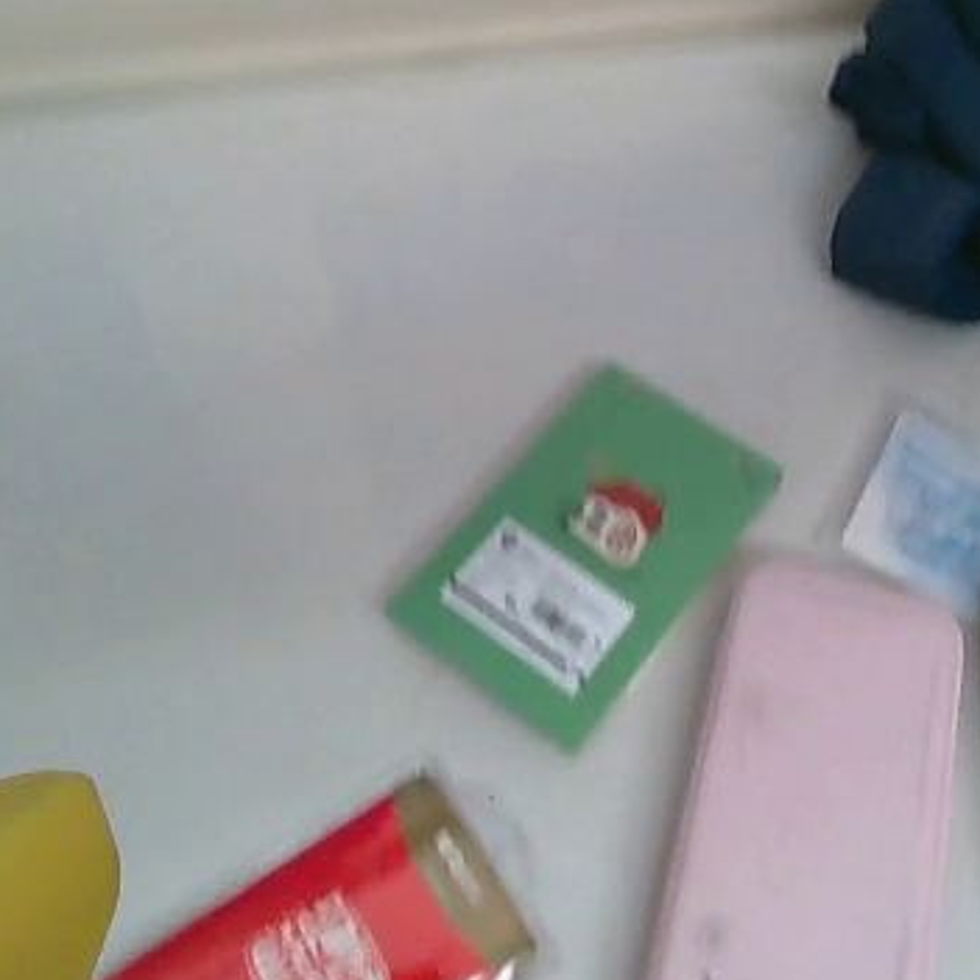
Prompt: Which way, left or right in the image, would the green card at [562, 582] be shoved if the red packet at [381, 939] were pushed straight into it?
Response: right

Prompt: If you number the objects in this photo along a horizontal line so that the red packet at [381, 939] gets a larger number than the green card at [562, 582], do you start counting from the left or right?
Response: right

